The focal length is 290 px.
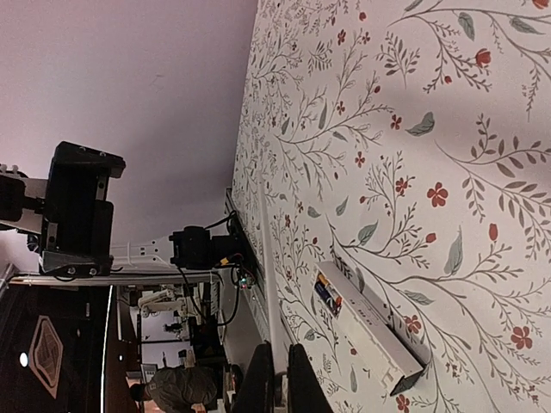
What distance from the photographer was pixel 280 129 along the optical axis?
435 mm

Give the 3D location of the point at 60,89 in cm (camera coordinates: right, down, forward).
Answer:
(-51.2, -27.3, 52.9)

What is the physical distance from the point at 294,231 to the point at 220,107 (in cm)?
42.7

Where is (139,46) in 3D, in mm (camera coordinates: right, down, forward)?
(-313, -359, 552)

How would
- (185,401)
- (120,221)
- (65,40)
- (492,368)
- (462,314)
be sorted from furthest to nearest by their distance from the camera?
(185,401)
(120,221)
(65,40)
(462,314)
(492,368)

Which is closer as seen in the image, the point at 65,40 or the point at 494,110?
the point at 494,110

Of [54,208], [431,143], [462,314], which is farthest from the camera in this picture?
[54,208]

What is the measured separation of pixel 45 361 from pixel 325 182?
4.37 m

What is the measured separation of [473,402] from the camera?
0.13 m

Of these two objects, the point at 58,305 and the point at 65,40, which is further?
the point at 58,305

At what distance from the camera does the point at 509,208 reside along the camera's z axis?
0.12 meters

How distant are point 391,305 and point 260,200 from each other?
34.7 centimetres

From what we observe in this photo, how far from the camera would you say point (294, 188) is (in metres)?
0.39

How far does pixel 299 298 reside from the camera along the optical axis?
37.6cm

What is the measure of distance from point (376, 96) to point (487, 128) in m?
0.11

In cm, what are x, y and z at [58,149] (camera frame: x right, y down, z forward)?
(-18.9, -4.8, 20.3)

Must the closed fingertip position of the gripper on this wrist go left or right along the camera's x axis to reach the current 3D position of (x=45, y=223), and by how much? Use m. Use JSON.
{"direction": "left", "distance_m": 0.210}

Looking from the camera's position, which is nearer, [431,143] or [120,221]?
[431,143]

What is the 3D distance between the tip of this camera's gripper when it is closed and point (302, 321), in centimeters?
29.3

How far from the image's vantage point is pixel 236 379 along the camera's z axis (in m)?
0.69

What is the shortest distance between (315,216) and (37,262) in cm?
88.2

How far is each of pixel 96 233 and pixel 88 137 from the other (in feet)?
1.68

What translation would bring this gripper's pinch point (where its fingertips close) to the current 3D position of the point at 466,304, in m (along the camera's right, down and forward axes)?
(0.115, 0.008, 0.055)

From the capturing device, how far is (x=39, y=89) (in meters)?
0.50

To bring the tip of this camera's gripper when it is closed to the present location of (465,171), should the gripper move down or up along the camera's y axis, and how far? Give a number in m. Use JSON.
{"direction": "up", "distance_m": 0.073}

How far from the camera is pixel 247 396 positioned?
0.204 feet

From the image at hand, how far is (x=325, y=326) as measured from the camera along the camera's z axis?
310 mm
